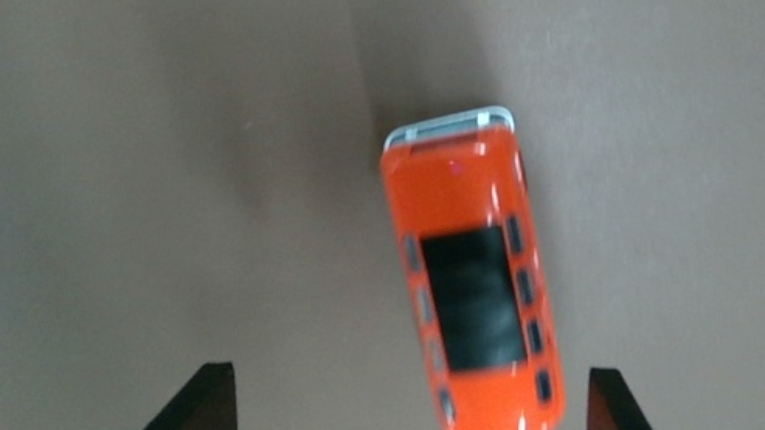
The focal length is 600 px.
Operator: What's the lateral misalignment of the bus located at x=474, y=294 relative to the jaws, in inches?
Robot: Right: 0.6 in.
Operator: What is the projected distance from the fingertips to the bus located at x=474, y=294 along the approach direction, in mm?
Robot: 29 mm.
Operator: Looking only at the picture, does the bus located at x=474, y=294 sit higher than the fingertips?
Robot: Yes.
